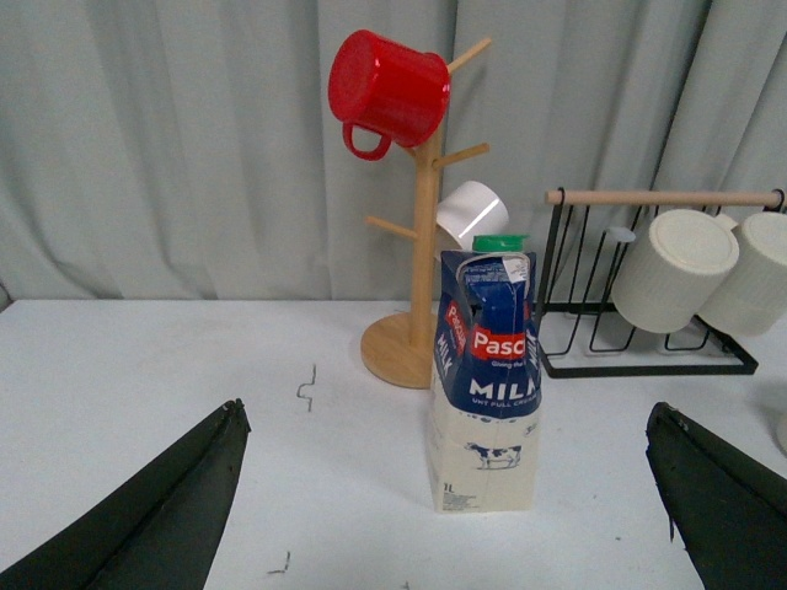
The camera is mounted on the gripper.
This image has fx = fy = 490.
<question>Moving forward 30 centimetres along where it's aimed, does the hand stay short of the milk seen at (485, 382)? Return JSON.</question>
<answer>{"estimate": false}</answer>
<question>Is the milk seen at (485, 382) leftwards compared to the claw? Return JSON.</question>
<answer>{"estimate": false}</answer>
